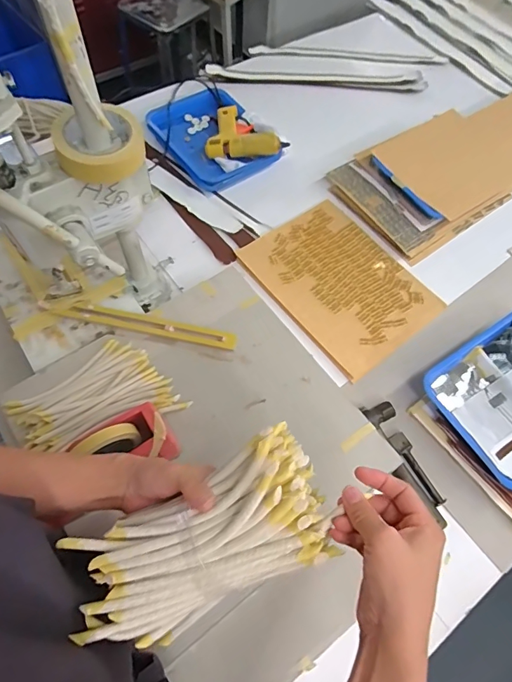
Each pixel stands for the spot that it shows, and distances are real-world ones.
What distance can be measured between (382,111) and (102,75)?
141.5 cm

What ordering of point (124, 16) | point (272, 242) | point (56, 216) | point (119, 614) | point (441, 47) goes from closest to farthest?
point (119, 614)
point (56, 216)
point (272, 242)
point (441, 47)
point (124, 16)

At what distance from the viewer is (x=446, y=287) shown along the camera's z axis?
88.3cm

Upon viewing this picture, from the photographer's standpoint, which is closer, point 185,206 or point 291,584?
point 291,584

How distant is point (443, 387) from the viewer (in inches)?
28.46

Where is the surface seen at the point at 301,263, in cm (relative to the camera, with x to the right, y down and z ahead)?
(9.1, -15.7, 86.4)

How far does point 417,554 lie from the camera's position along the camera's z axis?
333 mm

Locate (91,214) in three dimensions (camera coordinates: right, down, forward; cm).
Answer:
(-22.4, -17.2, 58.5)

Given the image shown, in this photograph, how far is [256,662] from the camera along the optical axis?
1.781 feet

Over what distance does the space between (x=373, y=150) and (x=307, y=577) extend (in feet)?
2.775

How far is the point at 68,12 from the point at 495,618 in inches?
67.93

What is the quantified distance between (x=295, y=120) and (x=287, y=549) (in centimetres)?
98.5

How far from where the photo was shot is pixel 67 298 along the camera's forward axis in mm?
731

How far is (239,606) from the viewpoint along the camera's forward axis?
559 millimetres

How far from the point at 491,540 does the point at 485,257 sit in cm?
55.8

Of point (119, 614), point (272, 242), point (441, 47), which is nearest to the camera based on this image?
point (119, 614)

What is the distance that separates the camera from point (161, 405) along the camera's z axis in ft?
2.114

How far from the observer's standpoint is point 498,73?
45.67 inches

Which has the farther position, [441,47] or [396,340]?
[441,47]

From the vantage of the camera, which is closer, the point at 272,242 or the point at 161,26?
the point at 272,242

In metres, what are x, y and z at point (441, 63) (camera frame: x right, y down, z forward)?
(0.511, -0.765, 1.185)

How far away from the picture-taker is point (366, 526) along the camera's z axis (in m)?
0.355

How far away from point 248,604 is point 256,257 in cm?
59.4
